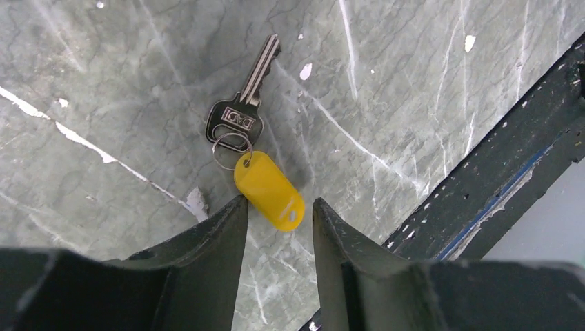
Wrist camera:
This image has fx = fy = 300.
gap fingertips the yellow tag at (265, 186): 1.4 cm.
